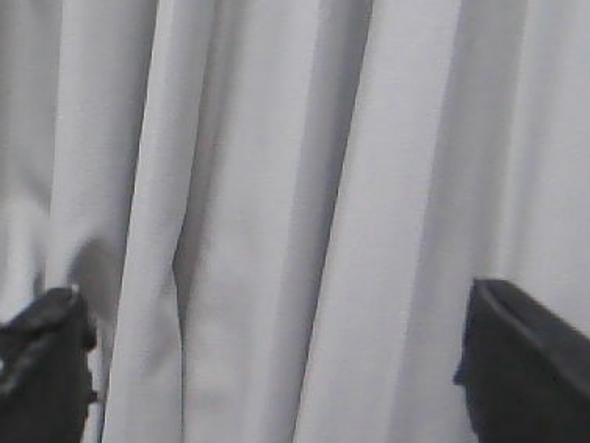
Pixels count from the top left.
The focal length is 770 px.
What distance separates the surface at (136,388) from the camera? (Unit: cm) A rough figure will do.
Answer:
68cm, roughly.
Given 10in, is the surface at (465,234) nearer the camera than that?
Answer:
No.
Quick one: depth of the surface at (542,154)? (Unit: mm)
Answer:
Around 689mm.
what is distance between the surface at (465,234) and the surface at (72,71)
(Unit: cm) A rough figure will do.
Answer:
Around 37cm.
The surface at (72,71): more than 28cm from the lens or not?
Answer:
Yes.
